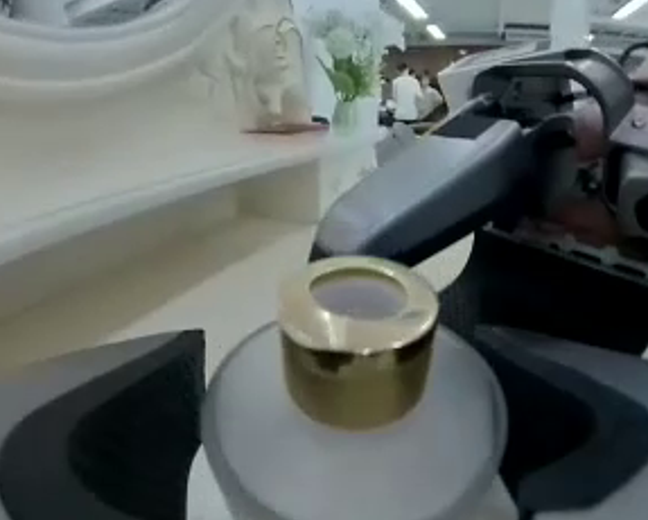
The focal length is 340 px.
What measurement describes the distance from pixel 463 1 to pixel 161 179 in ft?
15.09

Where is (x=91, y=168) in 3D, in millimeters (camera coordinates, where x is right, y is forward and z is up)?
(-174, 223, 59)

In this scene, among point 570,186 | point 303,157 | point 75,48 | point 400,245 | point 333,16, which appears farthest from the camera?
point 333,16

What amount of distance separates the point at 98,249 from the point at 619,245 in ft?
1.09

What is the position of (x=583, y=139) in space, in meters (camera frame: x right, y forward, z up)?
(0.108, 0.112, 0.044)

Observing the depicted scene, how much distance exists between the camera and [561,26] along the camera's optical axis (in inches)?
67.90

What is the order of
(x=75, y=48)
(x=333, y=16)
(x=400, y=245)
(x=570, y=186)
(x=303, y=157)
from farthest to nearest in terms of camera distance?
(x=333, y=16)
(x=303, y=157)
(x=75, y=48)
(x=570, y=186)
(x=400, y=245)

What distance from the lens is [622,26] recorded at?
2.47m

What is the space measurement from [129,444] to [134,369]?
21 mm

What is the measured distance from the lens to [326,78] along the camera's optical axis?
47.3cm

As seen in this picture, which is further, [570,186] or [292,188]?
[292,188]

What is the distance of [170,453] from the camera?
0.10 m

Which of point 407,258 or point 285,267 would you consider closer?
point 407,258

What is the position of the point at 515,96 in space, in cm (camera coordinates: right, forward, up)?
(9.3, 13.5, 7.5)

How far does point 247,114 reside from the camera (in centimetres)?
36.2

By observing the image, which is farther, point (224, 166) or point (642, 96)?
point (224, 166)

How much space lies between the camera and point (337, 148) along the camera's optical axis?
1.107ft

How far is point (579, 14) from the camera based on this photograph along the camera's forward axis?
1.62 metres

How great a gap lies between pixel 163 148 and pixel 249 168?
11.4 centimetres

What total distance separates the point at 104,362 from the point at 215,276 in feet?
0.55

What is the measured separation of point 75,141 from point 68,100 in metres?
0.03

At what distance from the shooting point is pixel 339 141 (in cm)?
33.8

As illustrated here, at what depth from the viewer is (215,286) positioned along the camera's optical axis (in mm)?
245
